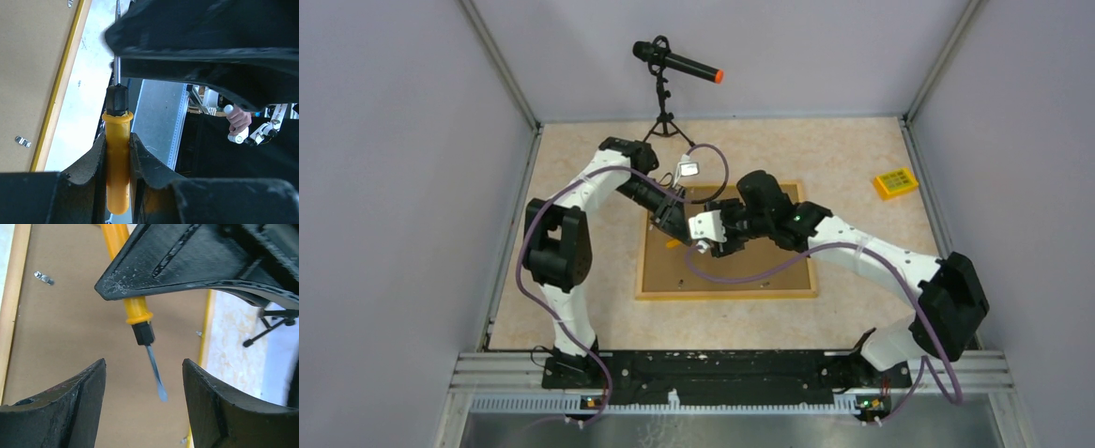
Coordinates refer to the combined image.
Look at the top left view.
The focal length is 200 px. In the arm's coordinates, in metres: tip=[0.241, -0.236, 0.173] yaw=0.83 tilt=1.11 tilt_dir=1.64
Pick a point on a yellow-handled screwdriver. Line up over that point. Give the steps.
Yellow-handled screwdriver: pixel (118, 158)
Where the gripper would land: (13, 115)
Offset right in the image ≈ -0.022 m, after correcting for the viewing angle (in raw pixels, the point is right of the landing spot)
Offset up in the image ≈ -0.006 m
Image right, in the arm's axes = (cos(yaw), sin(yaw)) = (cos(0.83), sin(0.83)) = (0.675, 0.738)
Image up, in the arm's axes = (-sin(yaw), cos(yaw)) = (-0.738, 0.675)
Move = offset right · image right + offset up · image up = -0.022 · (0.675, 0.738) + (-0.006) · (-0.738, 0.675) = (-0.010, -0.020) m
Goal = tip + move = (0.241, -0.236) + (-0.010, -0.020) = (0.231, -0.256) m
Distance to move = √((-0.010)² + (-0.020)²) = 0.022 m
Already lined up (within 0.02 m)? 0.022 ≥ 0.02, so no
